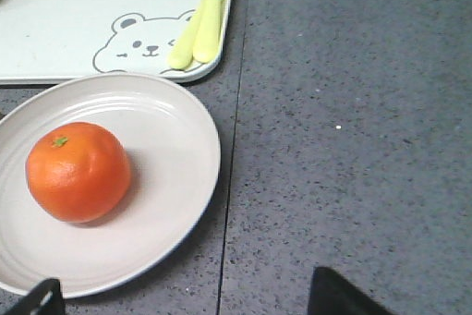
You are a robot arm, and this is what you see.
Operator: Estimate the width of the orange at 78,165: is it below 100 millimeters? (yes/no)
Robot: yes
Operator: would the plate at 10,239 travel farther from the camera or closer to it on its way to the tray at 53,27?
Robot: farther
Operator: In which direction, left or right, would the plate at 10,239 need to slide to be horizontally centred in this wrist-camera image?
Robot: right
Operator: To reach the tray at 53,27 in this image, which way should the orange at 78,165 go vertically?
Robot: up
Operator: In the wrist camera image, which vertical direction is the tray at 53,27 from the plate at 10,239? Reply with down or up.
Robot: up
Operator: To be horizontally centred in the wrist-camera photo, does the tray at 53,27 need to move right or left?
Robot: right
